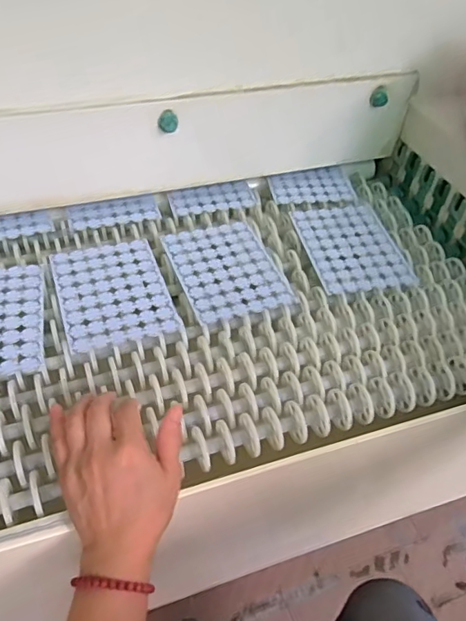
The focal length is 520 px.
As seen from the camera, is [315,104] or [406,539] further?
[406,539]

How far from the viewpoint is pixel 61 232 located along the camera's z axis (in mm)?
649

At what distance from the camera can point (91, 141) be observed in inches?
27.47

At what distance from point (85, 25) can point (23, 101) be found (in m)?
0.117

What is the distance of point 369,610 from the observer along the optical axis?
678 mm

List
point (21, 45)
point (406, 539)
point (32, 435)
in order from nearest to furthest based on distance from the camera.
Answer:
point (32, 435) < point (21, 45) < point (406, 539)

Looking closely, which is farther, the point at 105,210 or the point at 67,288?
the point at 105,210

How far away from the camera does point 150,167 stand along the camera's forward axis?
72.6 centimetres

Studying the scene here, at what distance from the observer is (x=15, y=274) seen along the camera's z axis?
0.578 m

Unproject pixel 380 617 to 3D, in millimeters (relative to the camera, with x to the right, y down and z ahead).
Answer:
(194, 407, 655)

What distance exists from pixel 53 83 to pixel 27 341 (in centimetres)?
34.2

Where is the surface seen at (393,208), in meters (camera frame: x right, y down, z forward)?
(0.222, -0.140, 0.736)

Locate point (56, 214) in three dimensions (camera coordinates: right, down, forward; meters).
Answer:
(-0.226, -0.121, 0.666)

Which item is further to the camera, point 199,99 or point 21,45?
point 199,99

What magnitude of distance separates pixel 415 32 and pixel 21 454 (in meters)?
0.679

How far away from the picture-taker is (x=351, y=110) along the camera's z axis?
705mm

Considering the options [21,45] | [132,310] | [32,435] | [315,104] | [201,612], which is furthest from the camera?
[201,612]

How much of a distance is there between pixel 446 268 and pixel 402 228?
0.088 meters

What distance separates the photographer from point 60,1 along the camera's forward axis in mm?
602

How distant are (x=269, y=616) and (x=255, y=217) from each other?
0.963m

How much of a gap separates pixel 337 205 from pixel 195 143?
21.1 cm

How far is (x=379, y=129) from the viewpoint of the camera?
2.455 ft

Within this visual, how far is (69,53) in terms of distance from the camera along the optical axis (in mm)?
642
